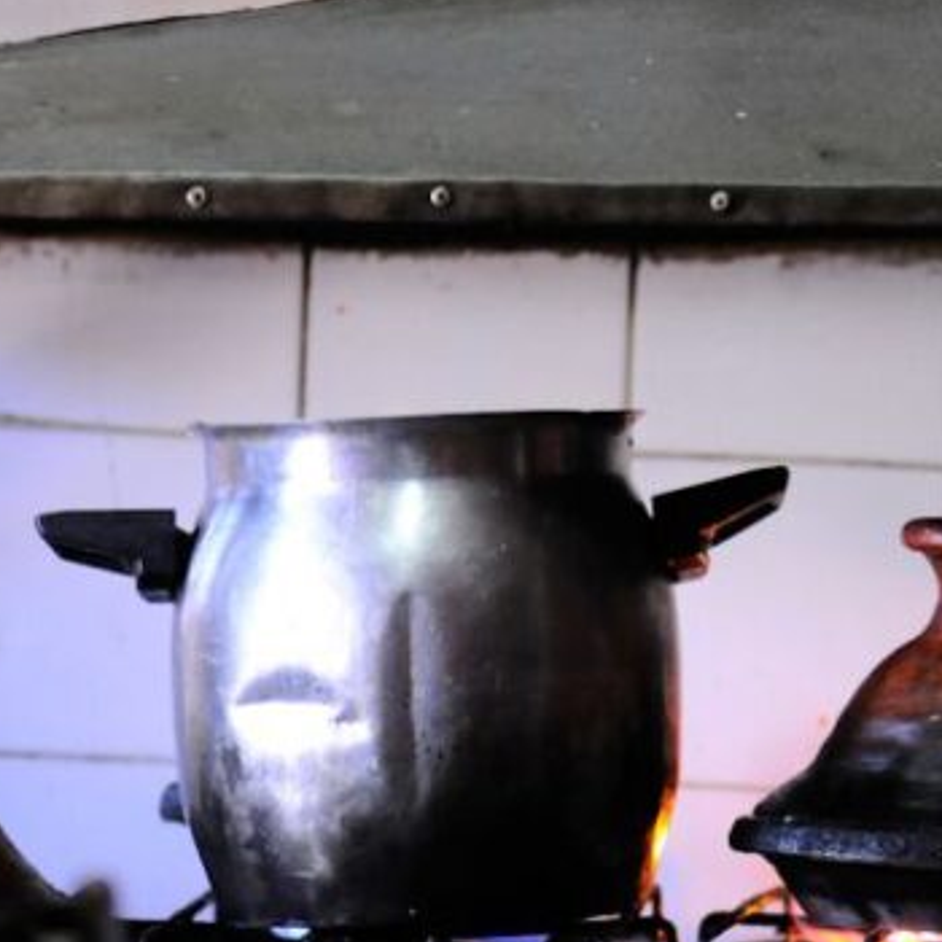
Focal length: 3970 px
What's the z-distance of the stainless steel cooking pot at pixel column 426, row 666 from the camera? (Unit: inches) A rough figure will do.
Somewhere near 66 in.
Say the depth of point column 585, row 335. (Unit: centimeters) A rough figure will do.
Point column 585, row 335 sits about 209 cm away.
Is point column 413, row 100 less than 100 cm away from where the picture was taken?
Nope.
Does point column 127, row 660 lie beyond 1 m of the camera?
Yep.
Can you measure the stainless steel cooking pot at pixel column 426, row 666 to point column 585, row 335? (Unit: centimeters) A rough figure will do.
Approximately 45 cm.
